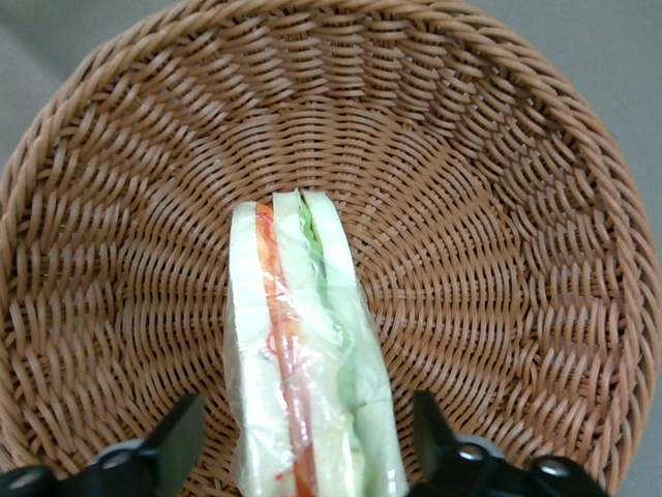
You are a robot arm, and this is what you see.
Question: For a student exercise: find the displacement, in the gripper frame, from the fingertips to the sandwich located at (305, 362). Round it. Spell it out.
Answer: Zero inches to the right, one inch up, one inch back.

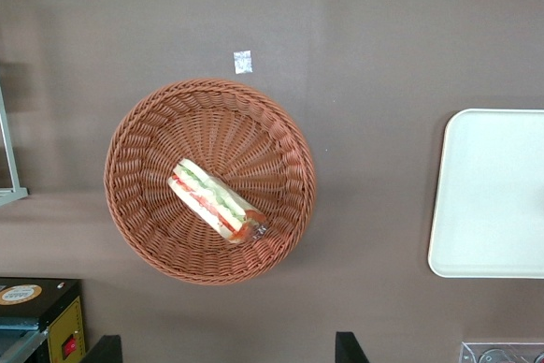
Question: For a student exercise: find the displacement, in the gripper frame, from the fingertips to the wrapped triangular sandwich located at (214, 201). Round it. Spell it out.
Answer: One inch to the left, zero inches up, twelve inches forward.

